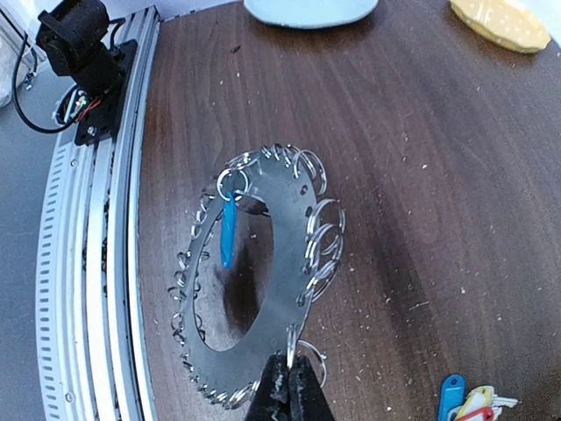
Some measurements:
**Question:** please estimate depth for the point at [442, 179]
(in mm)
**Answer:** About 257 millimeters

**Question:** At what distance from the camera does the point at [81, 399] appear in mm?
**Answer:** About 207 millimeters

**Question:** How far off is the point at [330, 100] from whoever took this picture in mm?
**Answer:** About 303 millimeters

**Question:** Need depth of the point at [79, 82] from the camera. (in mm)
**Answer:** About 300 millimeters

